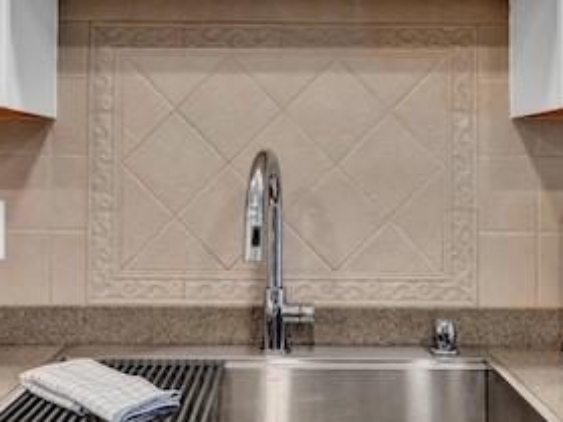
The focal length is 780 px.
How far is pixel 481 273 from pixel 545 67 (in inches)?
17.8

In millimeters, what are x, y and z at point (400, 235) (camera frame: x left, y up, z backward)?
(-245, -49, -1616)

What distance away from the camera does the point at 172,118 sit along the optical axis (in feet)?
5.30

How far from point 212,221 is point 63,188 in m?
0.32

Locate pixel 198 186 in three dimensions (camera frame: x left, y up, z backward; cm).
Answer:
(17, 5, -162)

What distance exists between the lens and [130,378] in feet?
4.22

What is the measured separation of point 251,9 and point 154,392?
797mm

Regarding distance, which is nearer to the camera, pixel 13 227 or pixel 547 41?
pixel 547 41

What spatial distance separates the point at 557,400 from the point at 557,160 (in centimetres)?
55

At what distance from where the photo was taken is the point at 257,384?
150cm

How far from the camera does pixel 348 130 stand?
1611 mm

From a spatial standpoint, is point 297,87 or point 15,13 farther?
point 297,87

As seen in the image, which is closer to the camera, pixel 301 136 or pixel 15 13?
pixel 15 13

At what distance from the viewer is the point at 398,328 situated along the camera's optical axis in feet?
5.26

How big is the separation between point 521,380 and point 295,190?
57 centimetres

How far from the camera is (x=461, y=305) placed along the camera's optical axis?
161 centimetres

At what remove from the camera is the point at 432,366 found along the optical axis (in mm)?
1496

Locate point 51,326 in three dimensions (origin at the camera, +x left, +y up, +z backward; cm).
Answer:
(47, -23, -162)

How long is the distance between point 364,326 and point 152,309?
0.43 metres

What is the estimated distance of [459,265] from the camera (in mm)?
1617

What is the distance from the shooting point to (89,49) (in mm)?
1606
